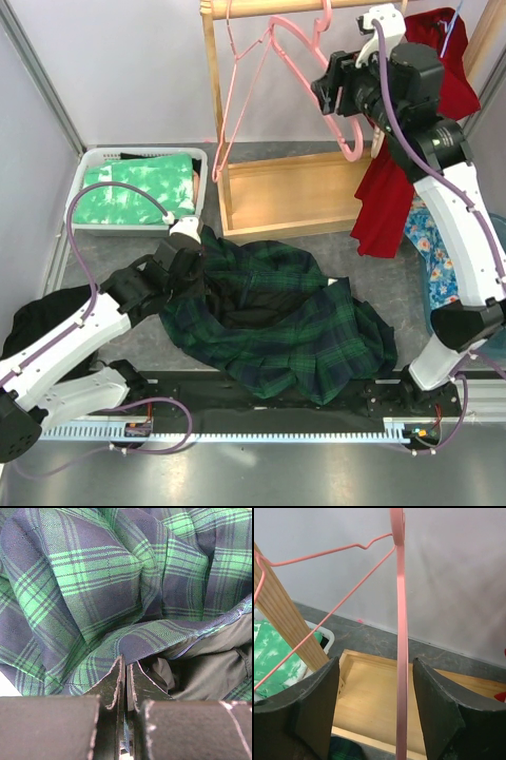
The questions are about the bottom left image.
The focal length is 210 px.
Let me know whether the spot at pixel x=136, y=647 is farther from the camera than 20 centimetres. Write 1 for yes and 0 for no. 0
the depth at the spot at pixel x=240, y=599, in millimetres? 272 millimetres
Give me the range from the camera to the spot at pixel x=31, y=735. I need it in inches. 1.2 inches
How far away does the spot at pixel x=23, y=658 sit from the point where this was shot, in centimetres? 26.1 centimetres
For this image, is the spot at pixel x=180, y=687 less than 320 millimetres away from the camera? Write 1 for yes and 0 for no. 1
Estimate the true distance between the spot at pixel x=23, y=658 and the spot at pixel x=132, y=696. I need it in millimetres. 224 millimetres
